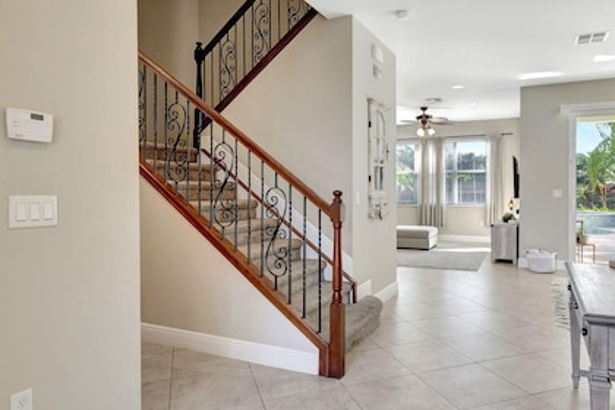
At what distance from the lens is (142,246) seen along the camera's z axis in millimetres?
3527

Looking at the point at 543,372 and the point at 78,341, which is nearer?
the point at 78,341

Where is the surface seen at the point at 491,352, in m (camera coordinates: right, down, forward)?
(1.44, 1.14, 3.28)

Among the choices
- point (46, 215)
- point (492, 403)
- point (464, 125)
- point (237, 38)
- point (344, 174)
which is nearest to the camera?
point (46, 215)

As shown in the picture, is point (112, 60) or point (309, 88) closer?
point (112, 60)

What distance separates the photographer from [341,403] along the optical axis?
8.42 ft

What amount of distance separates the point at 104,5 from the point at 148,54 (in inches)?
168

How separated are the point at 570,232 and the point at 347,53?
476 centimetres

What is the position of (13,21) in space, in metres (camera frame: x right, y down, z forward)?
(-1.06, -0.67, 1.65)

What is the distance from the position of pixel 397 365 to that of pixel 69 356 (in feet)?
6.88

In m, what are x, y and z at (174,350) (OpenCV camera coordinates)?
(-1.01, 1.12, 3.46)

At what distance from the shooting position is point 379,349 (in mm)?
3414

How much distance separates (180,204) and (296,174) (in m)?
1.33

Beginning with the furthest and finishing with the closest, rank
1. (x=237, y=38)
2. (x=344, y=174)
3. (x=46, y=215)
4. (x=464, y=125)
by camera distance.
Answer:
(x=464, y=125) → (x=237, y=38) → (x=344, y=174) → (x=46, y=215)

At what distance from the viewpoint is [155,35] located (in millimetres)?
5857

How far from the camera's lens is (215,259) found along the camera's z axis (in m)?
3.29

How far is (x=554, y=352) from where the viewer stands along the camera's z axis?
3.24m

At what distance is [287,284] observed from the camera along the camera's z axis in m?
3.64

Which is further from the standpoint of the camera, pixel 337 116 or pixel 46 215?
pixel 337 116

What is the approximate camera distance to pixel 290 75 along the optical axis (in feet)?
14.4

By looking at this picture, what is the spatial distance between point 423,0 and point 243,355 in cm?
325

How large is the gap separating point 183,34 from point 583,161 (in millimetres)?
7250

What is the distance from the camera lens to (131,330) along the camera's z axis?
2148 millimetres
